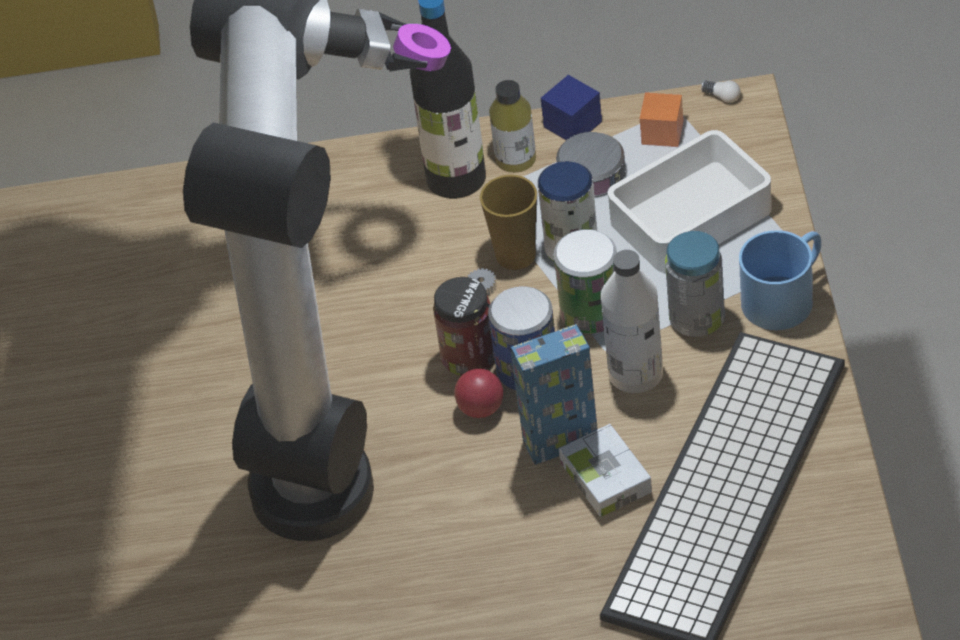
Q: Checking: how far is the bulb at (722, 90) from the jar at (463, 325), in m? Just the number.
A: 0.54
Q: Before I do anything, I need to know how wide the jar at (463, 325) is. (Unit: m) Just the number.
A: 0.06
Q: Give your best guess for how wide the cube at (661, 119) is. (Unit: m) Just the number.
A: 0.05
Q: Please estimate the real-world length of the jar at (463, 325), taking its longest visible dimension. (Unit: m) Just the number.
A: 0.11
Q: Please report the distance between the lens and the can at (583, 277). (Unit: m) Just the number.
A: 3.49
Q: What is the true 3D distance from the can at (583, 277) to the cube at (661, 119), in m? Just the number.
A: 0.33
